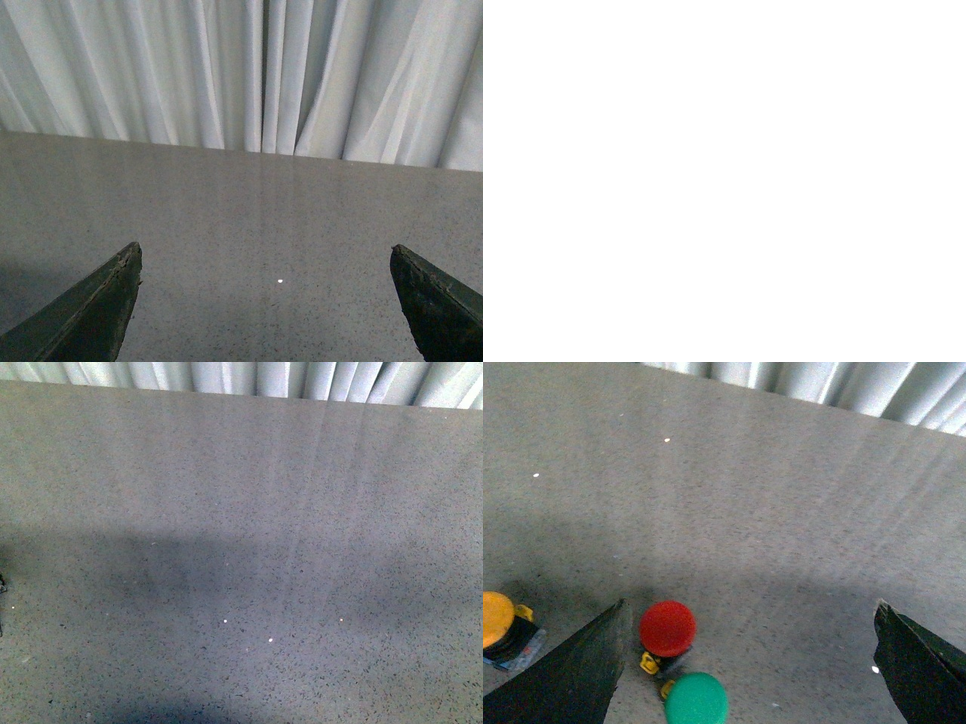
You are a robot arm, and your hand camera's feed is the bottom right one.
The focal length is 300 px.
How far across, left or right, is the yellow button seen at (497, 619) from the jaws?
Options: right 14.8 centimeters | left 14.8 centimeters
left 14.8 centimeters
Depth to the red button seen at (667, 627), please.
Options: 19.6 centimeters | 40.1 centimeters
19.6 centimeters
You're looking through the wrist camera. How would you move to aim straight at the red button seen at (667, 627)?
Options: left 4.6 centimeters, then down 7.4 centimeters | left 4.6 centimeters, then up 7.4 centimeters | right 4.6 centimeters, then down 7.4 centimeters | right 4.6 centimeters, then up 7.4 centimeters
left 4.6 centimeters, then down 7.4 centimeters
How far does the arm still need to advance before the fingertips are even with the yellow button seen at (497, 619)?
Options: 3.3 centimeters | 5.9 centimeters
5.9 centimeters
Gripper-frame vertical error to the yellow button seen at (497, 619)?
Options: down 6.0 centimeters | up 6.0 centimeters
down 6.0 centimeters
